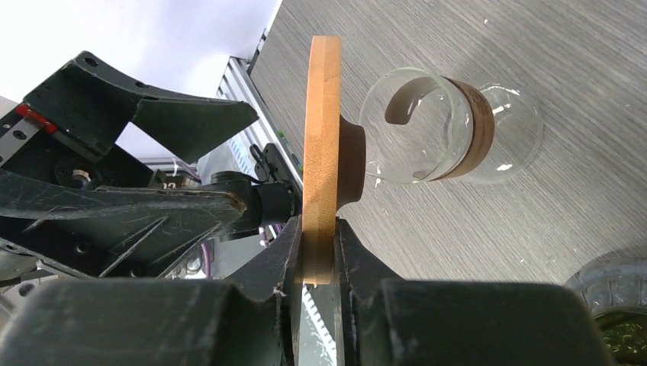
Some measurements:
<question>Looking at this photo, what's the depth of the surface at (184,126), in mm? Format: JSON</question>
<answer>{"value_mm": 241}</answer>
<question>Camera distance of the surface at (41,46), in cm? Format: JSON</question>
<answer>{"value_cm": 45.5}</answer>
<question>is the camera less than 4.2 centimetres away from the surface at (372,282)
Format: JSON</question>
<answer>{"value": false}</answer>
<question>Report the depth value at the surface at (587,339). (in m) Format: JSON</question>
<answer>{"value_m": 0.030}</answer>
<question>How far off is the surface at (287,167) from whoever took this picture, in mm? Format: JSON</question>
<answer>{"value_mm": 514}</answer>
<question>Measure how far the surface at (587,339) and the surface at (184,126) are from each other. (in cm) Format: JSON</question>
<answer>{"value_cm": 25.3}</answer>
